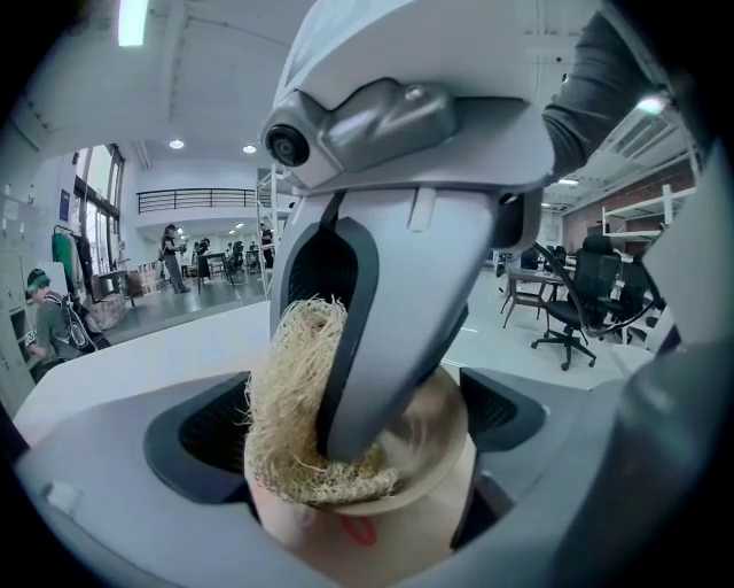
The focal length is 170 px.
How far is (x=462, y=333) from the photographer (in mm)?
1759

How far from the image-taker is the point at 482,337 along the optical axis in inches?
64.88

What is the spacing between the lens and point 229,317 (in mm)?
323

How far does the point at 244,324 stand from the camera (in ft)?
0.966

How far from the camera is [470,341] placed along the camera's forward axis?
1604 millimetres
